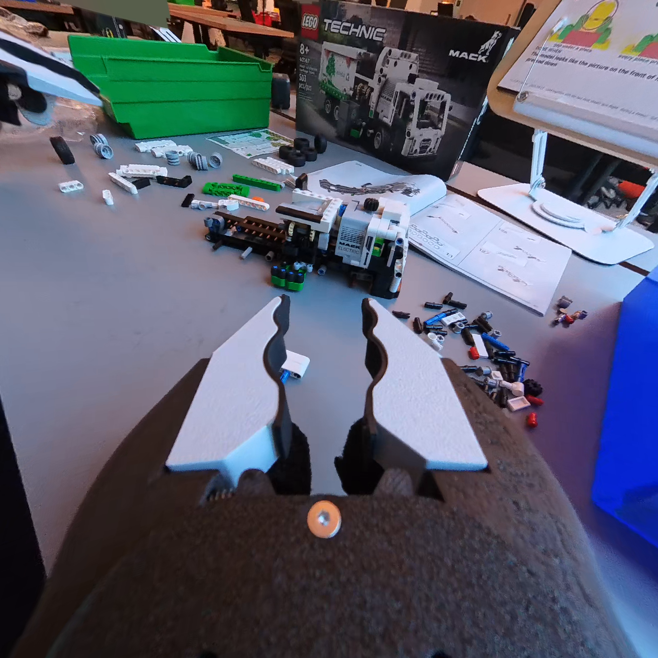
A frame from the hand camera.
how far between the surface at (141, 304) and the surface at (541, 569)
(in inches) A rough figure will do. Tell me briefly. Best guess: 11 in.
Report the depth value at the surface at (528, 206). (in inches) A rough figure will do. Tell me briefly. 18 in or so.
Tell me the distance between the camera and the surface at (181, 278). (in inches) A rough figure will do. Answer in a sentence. It's roughly 10 in from the lens.
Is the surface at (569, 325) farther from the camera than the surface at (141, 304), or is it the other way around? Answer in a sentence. The surface at (569, 325) lies farther out.
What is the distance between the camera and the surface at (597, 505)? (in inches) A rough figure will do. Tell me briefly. Approximately 6 in.
